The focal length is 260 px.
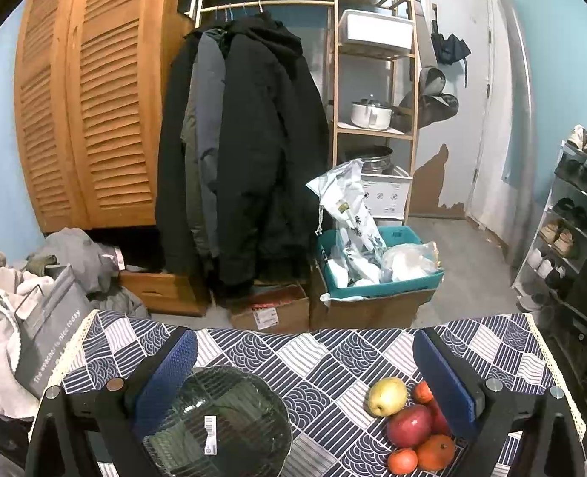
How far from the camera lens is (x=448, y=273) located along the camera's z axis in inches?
49.00

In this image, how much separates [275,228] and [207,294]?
18.20 inches

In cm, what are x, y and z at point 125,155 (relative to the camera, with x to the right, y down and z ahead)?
(-51.2, -26.0, 64.7)

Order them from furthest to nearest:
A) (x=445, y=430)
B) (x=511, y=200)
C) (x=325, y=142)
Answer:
(x=511, y=200)
(x=325, y=142)
(x=445, y=430)

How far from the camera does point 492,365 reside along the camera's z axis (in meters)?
0.39

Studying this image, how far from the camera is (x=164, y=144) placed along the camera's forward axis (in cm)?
60.4

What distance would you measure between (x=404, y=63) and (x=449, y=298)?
1.11 m

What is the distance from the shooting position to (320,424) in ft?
1.05

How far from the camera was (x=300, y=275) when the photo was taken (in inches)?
35.67

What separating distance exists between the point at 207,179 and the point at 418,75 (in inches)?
30.33

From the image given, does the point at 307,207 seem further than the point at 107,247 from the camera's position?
No

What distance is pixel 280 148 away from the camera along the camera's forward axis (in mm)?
641

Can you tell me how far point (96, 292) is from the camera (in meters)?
0.72

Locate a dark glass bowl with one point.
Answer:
[216,430]

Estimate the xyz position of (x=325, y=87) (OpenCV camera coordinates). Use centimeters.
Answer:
(13.2, -64.9, 98.2)

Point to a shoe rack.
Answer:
(578,221)

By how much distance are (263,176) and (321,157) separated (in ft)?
0.70

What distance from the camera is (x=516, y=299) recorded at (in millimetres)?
1010

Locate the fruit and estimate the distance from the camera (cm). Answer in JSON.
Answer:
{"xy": [409, 424], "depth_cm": 27.4}

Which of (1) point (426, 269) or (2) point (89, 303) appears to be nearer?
(2) point (89, 303)
